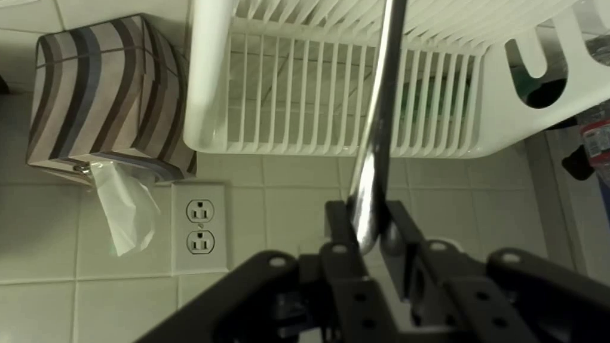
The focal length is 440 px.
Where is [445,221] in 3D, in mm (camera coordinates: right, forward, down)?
(213, 671, 77)

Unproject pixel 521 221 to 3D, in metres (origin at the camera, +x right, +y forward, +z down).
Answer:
(0.348, 0.721, 0.082)

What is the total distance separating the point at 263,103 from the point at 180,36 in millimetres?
111

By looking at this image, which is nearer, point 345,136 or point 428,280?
point 428,280

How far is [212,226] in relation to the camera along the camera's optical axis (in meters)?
0.55

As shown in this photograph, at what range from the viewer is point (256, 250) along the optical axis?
56.2 centimetres

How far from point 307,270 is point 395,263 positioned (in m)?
0.04

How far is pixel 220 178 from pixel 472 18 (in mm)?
345

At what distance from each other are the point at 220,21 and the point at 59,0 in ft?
0.76

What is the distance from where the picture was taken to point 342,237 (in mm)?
136

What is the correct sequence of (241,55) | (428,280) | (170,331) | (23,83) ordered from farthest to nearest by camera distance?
1. (23,83)
2. (241,55)
3. (428,280)
4. (170,331)

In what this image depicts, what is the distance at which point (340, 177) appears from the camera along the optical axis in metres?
0.63

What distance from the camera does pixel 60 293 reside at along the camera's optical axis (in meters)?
0.48

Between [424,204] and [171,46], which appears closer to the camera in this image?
[171,46]

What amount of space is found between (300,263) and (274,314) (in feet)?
0.06

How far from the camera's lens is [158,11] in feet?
1.31

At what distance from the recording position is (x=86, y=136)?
0.37 meters

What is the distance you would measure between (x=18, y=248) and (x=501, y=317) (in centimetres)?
53.2

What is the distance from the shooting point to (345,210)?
6.11 inches

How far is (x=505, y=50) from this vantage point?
1.524 feet

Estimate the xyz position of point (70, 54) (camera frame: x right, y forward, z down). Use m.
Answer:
(-0.218, 0.400, -0.109)

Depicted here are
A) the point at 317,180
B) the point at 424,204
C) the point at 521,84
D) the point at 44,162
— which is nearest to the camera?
the point at 44,162

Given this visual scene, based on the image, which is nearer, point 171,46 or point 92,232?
point 171,46
